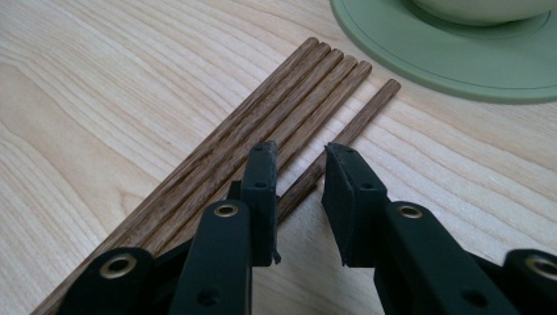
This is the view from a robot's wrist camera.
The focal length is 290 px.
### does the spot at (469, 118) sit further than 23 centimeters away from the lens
no

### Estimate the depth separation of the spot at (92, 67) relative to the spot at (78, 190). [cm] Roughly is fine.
3

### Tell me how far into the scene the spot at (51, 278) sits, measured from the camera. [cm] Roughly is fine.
10

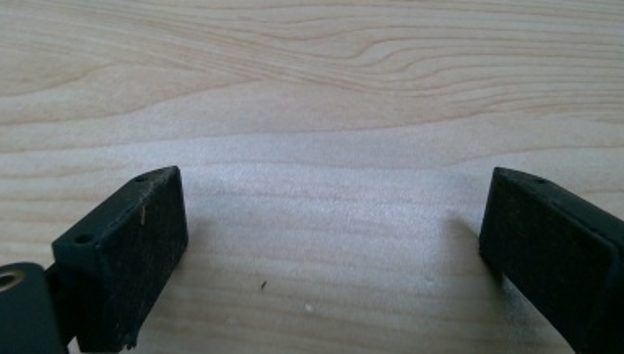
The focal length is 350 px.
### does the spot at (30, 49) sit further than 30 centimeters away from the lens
no

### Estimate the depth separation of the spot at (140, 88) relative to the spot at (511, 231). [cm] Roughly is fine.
4

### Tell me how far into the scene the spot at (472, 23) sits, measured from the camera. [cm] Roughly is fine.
14

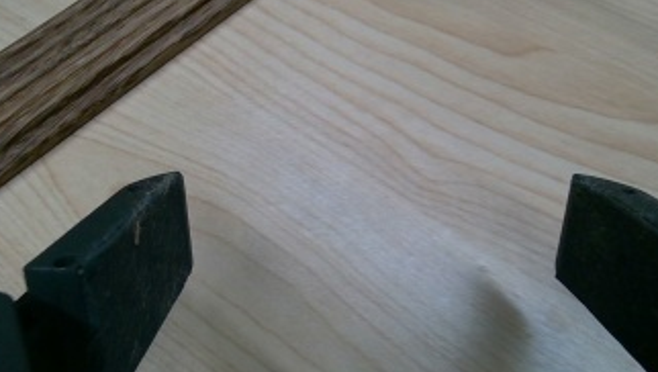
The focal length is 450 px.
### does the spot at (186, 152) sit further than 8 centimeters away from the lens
yes

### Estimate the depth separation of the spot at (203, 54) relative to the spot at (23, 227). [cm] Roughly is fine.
3

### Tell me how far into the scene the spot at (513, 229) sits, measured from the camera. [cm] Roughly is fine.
12

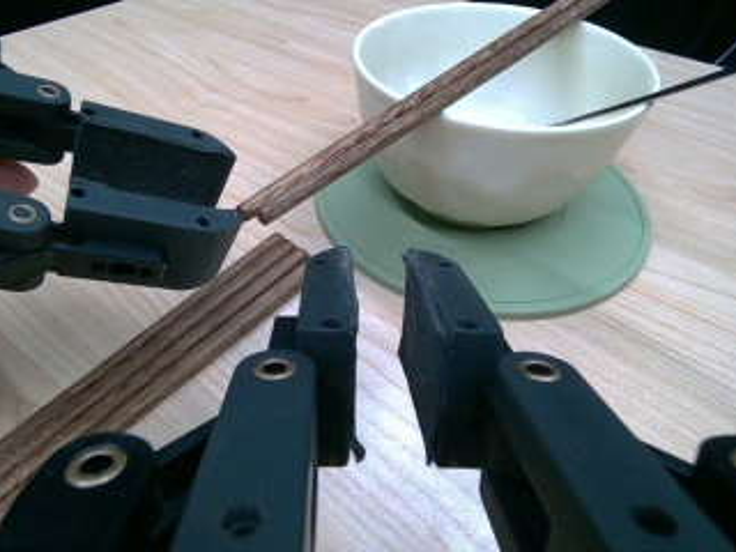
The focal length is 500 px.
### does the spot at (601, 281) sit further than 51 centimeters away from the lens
no

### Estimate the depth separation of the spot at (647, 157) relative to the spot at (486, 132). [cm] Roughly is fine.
12

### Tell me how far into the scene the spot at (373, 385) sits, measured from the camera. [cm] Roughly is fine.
18

